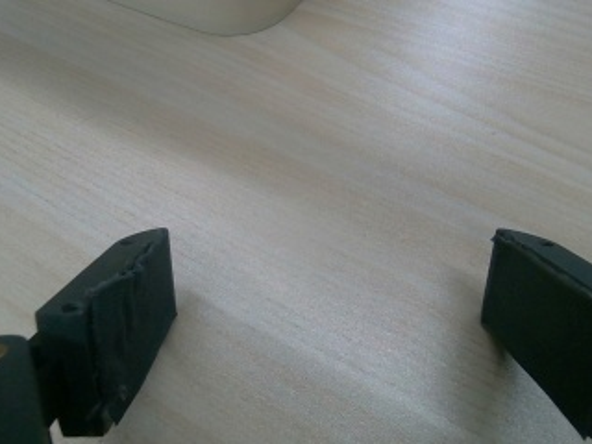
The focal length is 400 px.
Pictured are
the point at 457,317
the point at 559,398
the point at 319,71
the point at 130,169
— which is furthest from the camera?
the point at 319,71

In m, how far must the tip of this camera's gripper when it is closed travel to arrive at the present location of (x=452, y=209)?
0.040

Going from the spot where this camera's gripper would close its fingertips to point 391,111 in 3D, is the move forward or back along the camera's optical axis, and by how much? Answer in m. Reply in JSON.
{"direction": "forward", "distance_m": 0.024}

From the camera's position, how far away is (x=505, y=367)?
3.82 inches

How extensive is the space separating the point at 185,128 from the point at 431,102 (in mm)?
84

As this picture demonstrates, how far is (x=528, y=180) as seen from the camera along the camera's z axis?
0.124 meters

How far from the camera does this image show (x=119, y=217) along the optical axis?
0.116 meters

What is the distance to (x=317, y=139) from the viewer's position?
13.0 centimetres

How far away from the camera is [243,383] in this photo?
95 millimetres

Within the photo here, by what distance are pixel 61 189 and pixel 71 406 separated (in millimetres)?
79

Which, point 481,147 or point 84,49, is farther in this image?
point 84,49

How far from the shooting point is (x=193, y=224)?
11.5 centimetres

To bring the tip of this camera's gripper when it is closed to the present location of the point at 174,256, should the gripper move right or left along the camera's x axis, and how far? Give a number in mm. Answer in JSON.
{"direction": "left", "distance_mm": 41}

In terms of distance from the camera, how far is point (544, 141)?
0.131 m

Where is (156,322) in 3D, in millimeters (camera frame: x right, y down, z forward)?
(-28, 20, 79)

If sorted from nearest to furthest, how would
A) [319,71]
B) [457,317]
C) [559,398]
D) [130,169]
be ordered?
[559,398]
[457,317]
[130,169]
[319,71]

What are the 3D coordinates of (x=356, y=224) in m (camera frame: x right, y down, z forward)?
(0.017, 0.001, 0.115)

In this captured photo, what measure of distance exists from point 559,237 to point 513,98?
0.054 m

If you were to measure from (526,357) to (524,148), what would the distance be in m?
0.078

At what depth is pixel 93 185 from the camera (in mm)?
121

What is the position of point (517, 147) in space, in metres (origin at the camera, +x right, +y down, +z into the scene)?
(0.071, -0.024, 0.130)

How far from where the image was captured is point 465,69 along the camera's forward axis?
147 millimetres

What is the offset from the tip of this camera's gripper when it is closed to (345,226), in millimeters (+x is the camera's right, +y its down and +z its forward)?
(6, -5, 3)

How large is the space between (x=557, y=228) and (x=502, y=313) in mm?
50

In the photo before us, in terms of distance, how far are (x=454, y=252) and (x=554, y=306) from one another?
1.69 inches

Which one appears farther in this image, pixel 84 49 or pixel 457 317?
pixel 84 49

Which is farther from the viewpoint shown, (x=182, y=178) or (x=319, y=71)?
(x=319, y=71)
